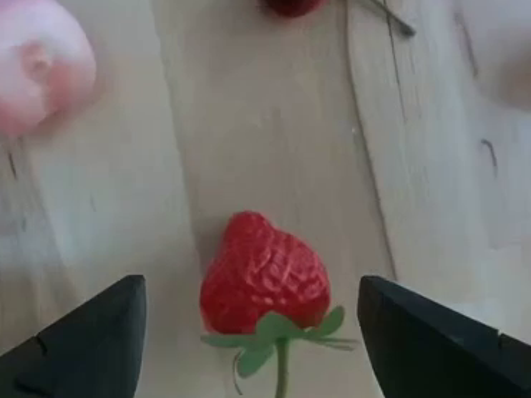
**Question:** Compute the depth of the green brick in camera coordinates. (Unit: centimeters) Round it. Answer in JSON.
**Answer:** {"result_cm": null}

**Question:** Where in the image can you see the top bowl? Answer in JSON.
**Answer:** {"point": null}

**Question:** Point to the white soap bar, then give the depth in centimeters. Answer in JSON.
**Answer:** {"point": null, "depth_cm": null}

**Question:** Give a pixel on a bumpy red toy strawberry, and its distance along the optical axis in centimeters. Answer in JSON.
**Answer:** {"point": [264, 275], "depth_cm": 11}

